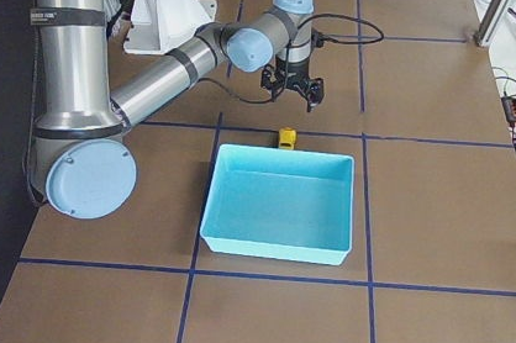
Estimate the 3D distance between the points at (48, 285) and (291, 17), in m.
0.780
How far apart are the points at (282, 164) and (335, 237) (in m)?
0.223
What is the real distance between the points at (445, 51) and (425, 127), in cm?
32.2
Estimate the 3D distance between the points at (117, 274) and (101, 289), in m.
0.044
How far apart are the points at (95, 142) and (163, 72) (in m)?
0.274
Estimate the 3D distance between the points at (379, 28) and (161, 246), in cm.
96.6
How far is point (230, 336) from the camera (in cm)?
94.6
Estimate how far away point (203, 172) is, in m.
1.170
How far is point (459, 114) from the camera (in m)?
1.285
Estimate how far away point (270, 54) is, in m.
0.841
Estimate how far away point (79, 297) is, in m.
0.988
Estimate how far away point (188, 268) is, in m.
1.029
